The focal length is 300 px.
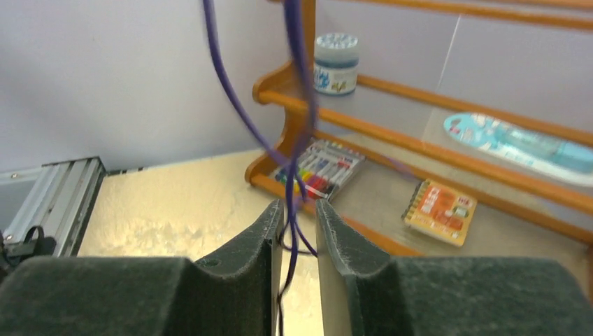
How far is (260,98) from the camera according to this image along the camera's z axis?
0.443 metres

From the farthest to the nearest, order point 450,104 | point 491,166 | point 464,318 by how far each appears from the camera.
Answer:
1. point 450,104
2. point 491,166
3. point 464,318

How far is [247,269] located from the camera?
0.063 meters

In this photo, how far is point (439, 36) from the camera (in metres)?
0.614

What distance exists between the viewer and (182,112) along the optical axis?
57.3 centimetres

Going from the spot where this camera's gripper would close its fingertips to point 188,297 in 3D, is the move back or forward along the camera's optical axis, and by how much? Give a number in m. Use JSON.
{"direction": "back", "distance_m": 0.115}

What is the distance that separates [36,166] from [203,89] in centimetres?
34.8

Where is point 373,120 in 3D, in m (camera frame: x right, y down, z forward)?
(0.093, -0.069, 0.399)

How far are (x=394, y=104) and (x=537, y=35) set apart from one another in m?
0.253

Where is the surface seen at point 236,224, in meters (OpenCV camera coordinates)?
(-0.100, 0.078, 0.463)

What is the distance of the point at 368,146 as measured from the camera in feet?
1.955

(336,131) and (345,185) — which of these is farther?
(336,131)

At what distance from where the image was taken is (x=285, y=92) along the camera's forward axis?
0.460 meters

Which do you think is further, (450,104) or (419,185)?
(419,185)

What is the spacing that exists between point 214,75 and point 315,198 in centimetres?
28.8

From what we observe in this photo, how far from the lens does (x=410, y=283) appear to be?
32mm

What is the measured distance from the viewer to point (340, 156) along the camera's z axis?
53.1 centimetres

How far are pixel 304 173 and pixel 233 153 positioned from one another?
18.1 cm

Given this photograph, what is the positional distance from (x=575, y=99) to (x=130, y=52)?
0.670 meters

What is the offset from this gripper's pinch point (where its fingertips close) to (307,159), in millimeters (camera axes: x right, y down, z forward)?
(10, -39, 377)

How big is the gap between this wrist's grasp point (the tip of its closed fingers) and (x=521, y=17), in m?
0.266

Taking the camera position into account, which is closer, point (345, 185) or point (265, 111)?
point (345, 185)

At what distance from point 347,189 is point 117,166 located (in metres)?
0.459

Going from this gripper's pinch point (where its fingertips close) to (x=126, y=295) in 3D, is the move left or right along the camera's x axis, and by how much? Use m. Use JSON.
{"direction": "left", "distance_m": 0.017}

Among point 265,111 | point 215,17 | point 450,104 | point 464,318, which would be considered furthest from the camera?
point 265,111

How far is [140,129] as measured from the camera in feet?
1.881

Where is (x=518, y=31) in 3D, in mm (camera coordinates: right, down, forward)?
(347, -227, 481)
